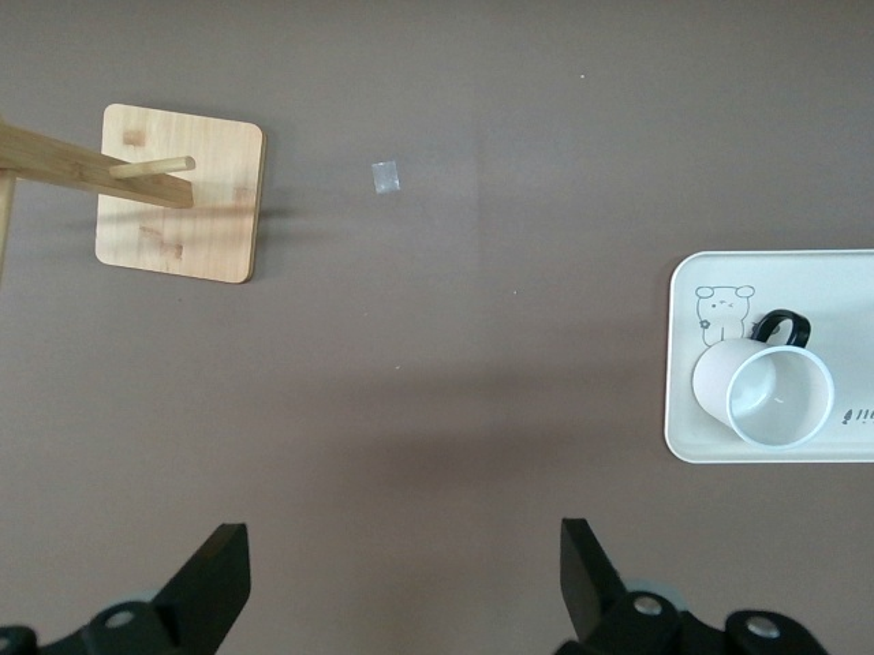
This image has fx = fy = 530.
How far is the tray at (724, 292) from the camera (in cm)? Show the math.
Real size ~ 21.9 cm
Edges: (769, 251), (769, 461)
Size in the image = 461 - 251 = 210 px
Distance = focal length * real size / size in the image = 530 * 21.9 / 210 = 55.3 cm
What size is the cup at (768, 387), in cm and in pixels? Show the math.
Real size ~ 10.6 cm
Edges: (740, 339), (801, 444)
Size in the image = sqrt((801 - 740)**2 + (444 - 339)**2) = 121 px
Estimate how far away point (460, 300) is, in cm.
54.4
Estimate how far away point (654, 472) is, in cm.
56.0
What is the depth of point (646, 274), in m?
0.535
